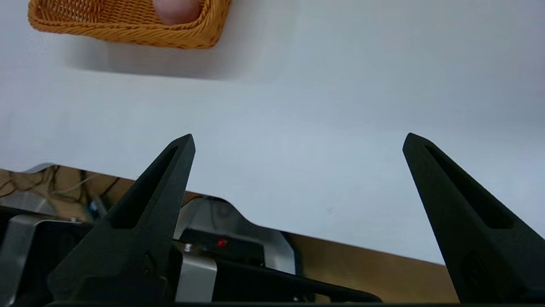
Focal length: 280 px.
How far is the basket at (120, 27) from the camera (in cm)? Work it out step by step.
Physical size ~ 26.5 cm
Edges: (30, 24), (223, 24)
Apparent size = 223 - 30 = 193 px
Depth = focal length * physical size / apparent size = 280 * 26.5 / 193 = 38.4 cm
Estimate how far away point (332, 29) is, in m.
0.384
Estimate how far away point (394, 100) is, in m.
0.342
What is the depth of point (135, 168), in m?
0.395
